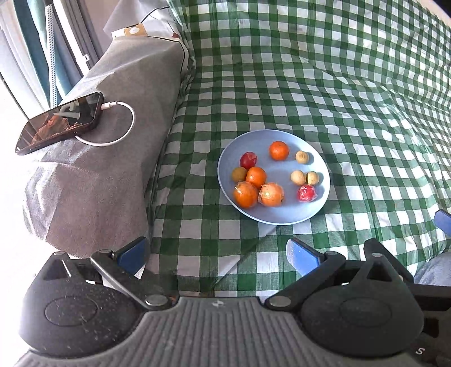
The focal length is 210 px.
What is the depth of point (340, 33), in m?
0.445
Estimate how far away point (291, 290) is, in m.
0.064
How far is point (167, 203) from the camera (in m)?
0.340
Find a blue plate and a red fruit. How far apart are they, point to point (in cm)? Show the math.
Blue plate: at (293, 212), depth ≈ 32.1 cm
Red fruit: at (248, 161), depth ≈ 35.3 cm
Offset in the image plane ≈ 10.9 cm
Depth offset = 35.3 - 32.1 = 3.2 cm
Straight-line distance = √(offset in the image plane² + depth offset²) = √(10.9² + 3.2²) = 11.4 cm
